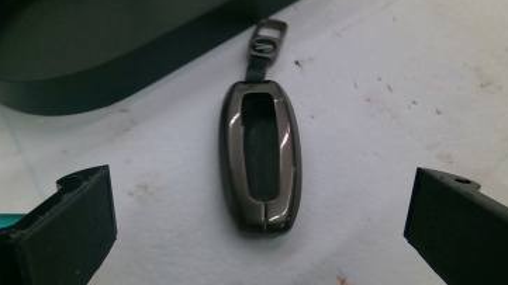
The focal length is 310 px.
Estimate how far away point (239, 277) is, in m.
0.14
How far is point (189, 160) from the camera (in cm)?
16.9
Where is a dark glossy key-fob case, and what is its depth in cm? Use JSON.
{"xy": [259, 157], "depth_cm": 15.3}
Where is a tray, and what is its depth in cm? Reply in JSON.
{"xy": [37, 49], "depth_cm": 21.3}
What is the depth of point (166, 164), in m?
0.17
